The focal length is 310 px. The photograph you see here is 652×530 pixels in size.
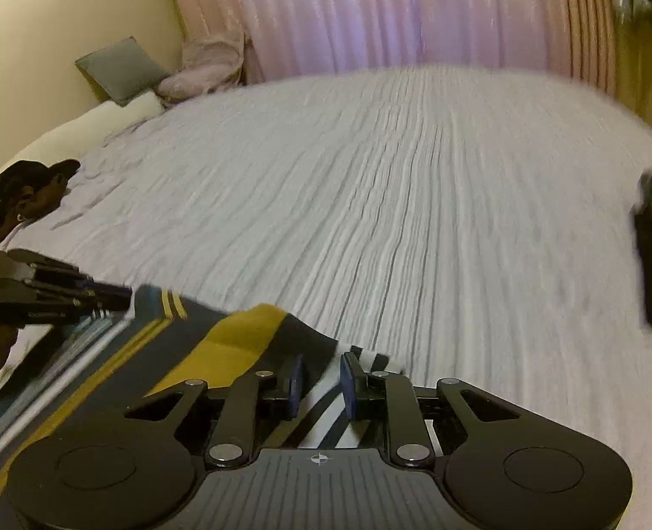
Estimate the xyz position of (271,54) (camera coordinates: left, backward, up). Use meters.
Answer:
(0.326, -1.665, 1.318)

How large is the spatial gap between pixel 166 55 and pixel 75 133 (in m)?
1.044

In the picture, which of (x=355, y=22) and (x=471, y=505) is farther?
(x=355, y=22)

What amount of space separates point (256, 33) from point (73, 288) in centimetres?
202.4

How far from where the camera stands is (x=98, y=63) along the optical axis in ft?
3.594

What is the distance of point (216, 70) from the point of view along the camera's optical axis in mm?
1612

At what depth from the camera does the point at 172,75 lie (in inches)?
59.88

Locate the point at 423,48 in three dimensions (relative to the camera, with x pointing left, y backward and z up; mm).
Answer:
(-508, -1325, 1128)

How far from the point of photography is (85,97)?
3.658ft

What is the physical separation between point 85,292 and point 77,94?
161.6 cm

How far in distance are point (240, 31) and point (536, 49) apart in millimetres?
1750

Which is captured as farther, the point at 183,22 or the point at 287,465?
the point at 183,22

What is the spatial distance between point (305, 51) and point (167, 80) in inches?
32.09

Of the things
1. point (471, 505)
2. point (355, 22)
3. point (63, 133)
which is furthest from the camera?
point (355, 22)

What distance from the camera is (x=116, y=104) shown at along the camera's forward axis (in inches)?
47.42

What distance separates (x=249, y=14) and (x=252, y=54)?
290 millimetres

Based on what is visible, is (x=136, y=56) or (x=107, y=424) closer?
(x=107, y=424)

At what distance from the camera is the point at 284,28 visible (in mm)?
1502

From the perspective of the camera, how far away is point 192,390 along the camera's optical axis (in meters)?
0.077

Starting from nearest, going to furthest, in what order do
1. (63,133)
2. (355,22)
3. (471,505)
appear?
1. (471,505)
2. (63,133)
3. (355,22)

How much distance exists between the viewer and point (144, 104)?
4.412 feet

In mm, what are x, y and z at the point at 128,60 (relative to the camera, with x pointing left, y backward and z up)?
(1084, -1248, 1166)

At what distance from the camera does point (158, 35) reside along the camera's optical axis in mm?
1494
